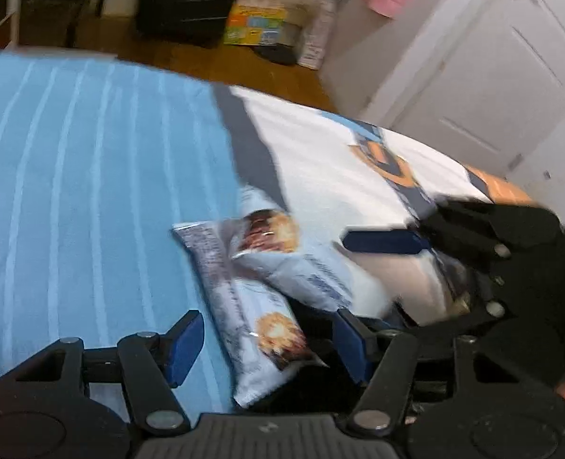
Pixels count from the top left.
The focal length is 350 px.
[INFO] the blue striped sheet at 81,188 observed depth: 17.7 centimetres
